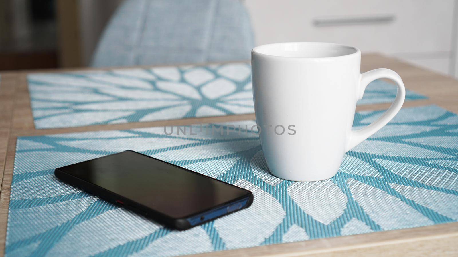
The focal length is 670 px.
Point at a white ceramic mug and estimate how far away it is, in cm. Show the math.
Location: (312, 105)
Edges: (296, 180), (324, 43)
Apparent size = √((324 - 296)² + (180 - 43)²) = 140 px
True size ≈ 10.0 cm
Depth = focal length × true size / apparent size = 670 × 10.0 / 140 = 47.9 cm
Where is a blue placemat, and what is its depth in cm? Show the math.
Location: (154, 96)
Edges: (33, 98), (423, 96)
Apparent size = √((423 - 33)² + (98 - 96)²) = 390 px
True size ≈ 44.1 cm
Depth = focal length × true size / apparent size = 670 × 44.1 / 390 = 75.8 cm
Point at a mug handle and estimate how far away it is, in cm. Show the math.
Location: (386, 115)
Edges: (347, 151), (392, 70)
Apparent size = √((392 - 347)² + (151 - 70)²) = 93 px
True size ≈ 6.9 cm
Depth = focal length × true size / apparent size = 670 × 6.9 / 93 = 49.7 cm
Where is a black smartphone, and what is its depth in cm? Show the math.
Location: (157, 189)
Edges: (57, 168), (249, 206)
Apparent size = √((249 - 57)² + (206 - 168)²) = 196 px
True size ≈ 13.4 cm
Depth = focal length × true size / apparent size = 670 × 13.4 / 196 = 45.8 cm
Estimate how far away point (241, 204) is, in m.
0.445
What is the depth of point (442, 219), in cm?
42.7
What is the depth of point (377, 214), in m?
0.438
